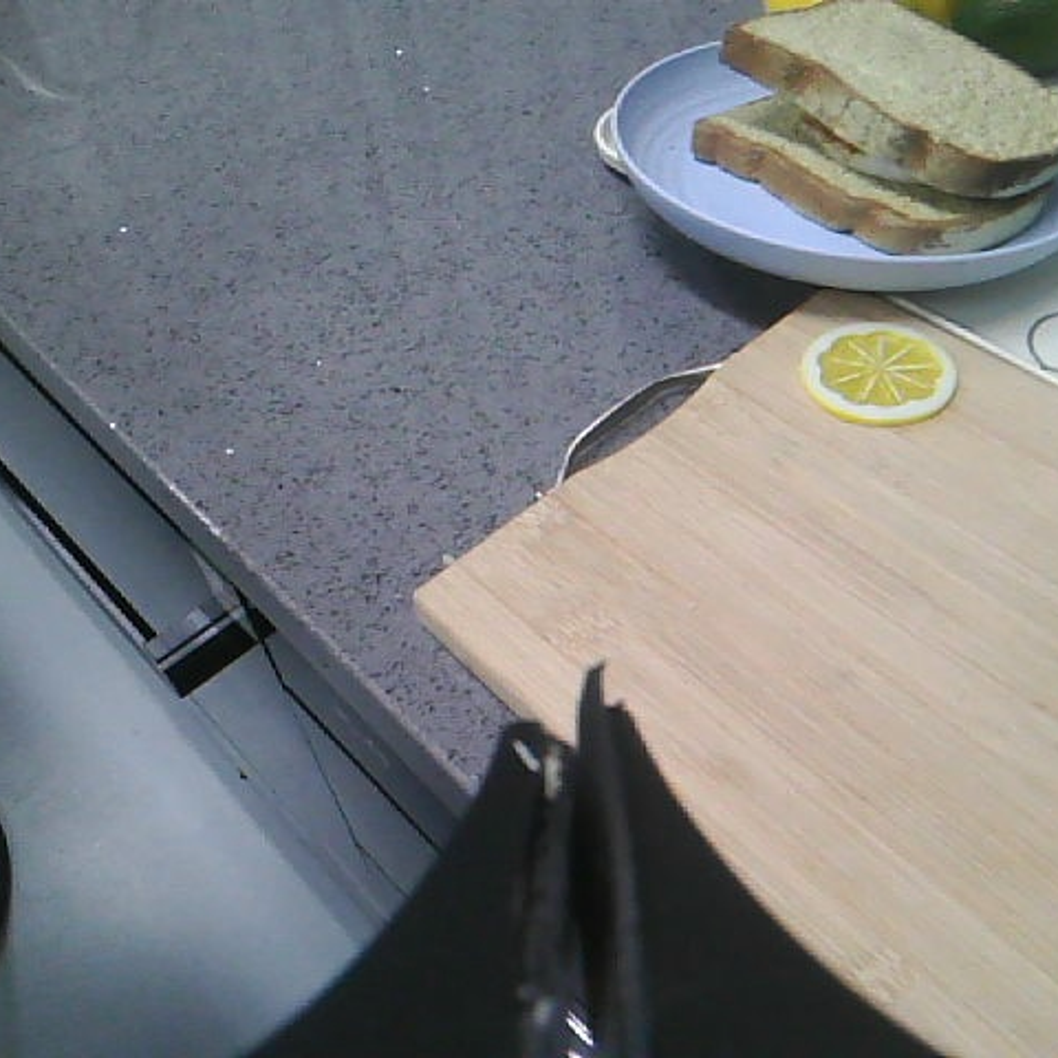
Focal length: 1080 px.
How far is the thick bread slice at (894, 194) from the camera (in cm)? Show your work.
Real size: about 15.1 cm
Edges: (698, 125), (1009, 235)
Apparent size = sqrt((1009 - 698)^2 + (235 - 125)^2) = 330 px
Depth = focal length * real size / apparent size = 1080 * 15.1 / 330 = 49.4 cm
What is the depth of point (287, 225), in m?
0.549
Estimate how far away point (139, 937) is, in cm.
120.9
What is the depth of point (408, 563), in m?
0.401
